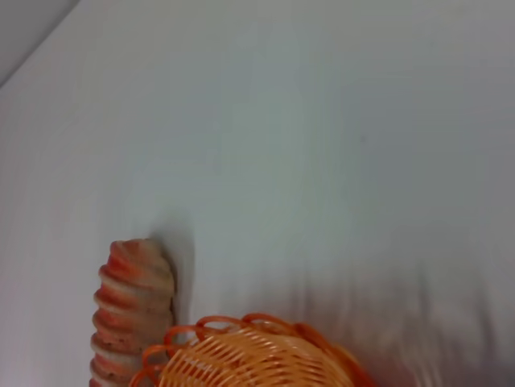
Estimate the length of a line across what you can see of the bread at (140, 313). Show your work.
Physical size ≈ 5.5 cm
Edges: (95, 311), (173, 315)
Size in pixels = √((173 − 95)² + (315 − 311)²) = 78 px
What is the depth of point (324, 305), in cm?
23.6
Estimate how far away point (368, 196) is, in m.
0.222
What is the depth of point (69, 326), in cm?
45.1
